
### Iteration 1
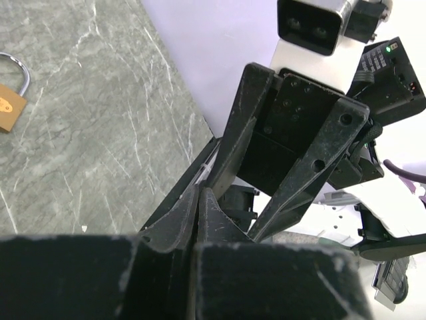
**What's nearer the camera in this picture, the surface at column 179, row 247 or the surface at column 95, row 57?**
surface at column 179, row 247

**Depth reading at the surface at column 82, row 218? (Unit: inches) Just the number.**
14.7

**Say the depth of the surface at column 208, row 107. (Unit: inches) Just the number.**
29.0


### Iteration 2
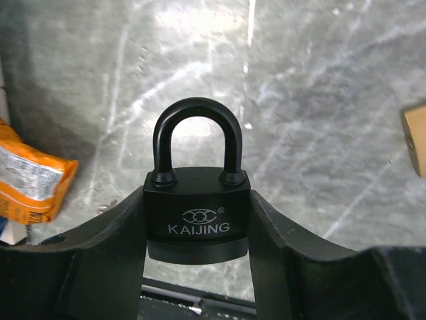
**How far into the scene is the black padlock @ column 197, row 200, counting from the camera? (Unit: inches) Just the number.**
4.9

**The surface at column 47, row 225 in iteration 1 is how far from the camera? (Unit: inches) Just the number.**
13.2

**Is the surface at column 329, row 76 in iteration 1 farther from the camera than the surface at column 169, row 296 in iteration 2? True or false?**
False.

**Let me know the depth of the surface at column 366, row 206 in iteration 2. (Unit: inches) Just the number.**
10.9

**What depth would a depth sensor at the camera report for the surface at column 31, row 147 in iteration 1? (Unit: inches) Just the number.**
13.4

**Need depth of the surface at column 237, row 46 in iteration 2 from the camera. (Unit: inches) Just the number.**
9.4

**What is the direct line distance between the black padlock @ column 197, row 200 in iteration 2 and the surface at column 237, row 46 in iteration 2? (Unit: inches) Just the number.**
6.7

